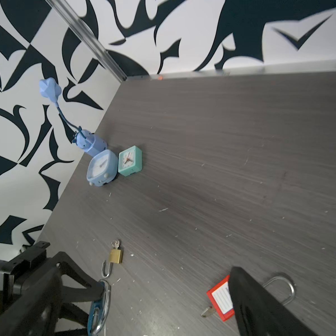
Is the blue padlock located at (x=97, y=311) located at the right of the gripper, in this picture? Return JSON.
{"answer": false}

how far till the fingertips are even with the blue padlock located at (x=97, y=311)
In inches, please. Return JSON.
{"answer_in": 2.3}

